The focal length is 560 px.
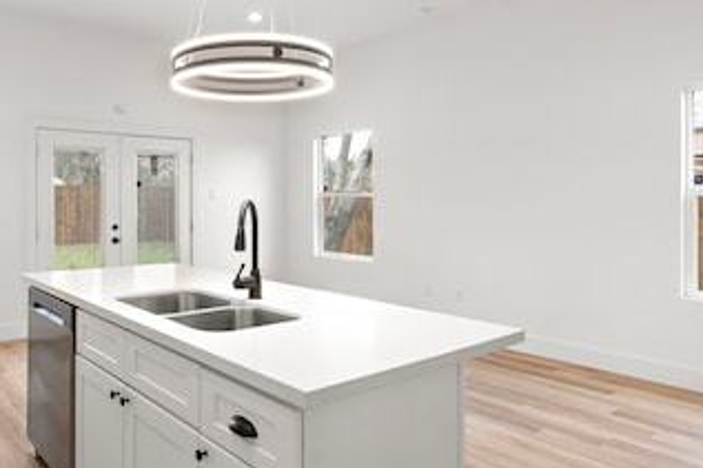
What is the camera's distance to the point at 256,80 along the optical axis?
238 centimetres

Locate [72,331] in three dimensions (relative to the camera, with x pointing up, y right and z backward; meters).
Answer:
(-0.41, -1.16, -2.17)

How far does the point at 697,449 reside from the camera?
3.47m

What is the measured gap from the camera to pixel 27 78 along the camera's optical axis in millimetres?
4564

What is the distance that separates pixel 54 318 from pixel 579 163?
13.2 feet

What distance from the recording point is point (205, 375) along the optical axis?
1515 mm

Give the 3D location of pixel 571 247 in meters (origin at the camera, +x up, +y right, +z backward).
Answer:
(-0.08, 1.61, -4.91)

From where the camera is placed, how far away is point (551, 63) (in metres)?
4.90

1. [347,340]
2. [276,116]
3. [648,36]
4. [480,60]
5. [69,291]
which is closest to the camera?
[347,340]

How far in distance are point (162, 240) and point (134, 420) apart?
4285 mm

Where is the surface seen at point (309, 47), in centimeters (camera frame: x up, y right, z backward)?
(66, -17, -198)

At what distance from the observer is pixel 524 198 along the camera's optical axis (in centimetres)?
511

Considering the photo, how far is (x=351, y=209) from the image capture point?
21.6 ft

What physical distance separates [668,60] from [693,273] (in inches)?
57.6

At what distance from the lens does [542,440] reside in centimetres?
340

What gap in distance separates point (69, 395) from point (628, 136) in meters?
4.15

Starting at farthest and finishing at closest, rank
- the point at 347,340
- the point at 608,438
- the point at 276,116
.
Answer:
the point at 276,116
the point at 608,438
the point at 347,340

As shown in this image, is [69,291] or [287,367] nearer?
[287,367]

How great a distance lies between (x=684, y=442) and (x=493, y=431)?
3.17 ft

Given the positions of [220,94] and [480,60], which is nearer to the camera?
[220,94]

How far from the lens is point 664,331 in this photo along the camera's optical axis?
14.9 feet

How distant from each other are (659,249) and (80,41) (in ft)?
16.6

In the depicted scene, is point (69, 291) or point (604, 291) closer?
point (69, 291)
